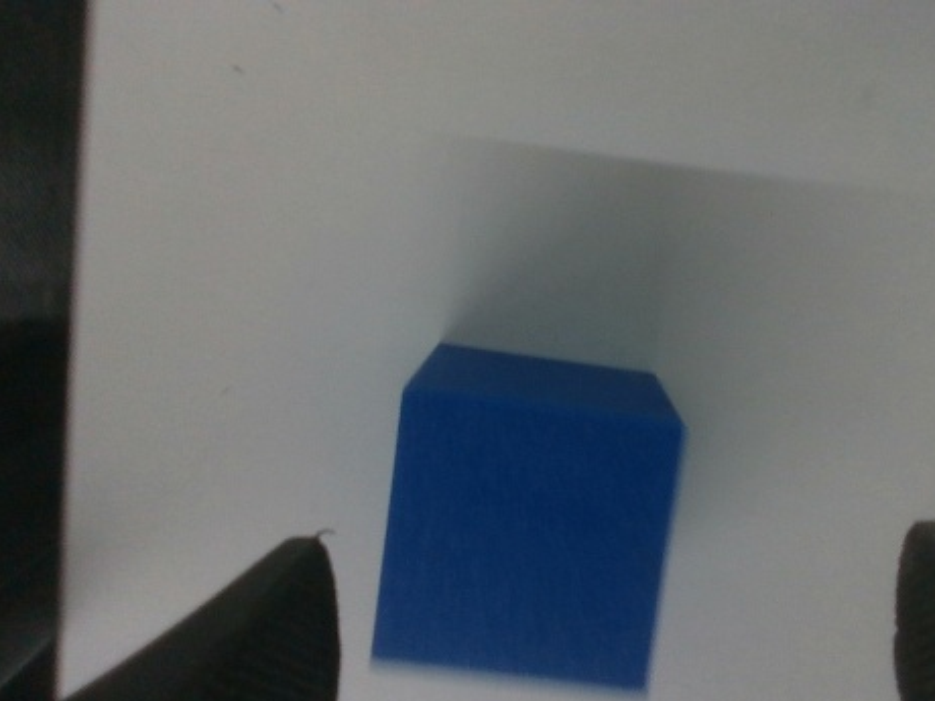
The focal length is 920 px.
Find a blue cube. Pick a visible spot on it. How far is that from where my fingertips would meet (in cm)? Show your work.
Where the fingertips would meet: at (613, 606), depth ≈ 11.9 cm
Blue cube: at (533, 517), depth ≈ 16.7 cm
Ahead = object depth - fingertip depth = 16.7 - 11.9 = 4.8 cm
Right of the fingertips ≈ -1.3 cm
Down from the fingertips ≈ -0.4 cm
Straight-line distance = √(ahead² + right² + down²) = √(4.8² + (-1.3)² + (-0.4)²) = 5.0 cm
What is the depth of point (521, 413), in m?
0.165
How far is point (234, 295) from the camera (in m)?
0.202
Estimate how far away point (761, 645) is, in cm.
22.1
